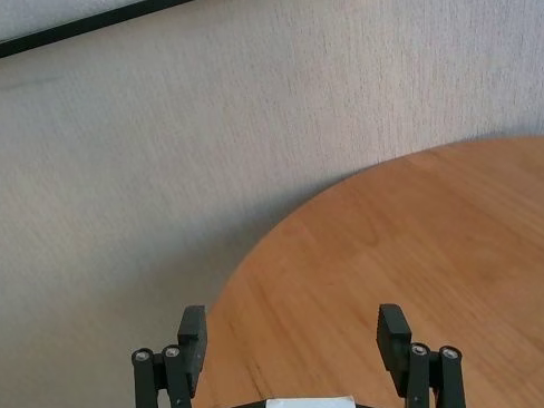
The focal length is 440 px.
Give me the range from the camera to the surface at (314, 62). I need it in centimeters. 45.2 centimetres.
When you look at this picture and think about how far things are from the camera, which would you say is nearer, the surface at (174, 352) or the surface at (230, 135)? The surface at (174, 352).
camera to the surface at (227, 15) longer than camera to the surface at (542, 320)? Yes or no? Yes.
What depth does the camera see the surface at (259, 304) at (centimeters)? 41.1 centimetres.
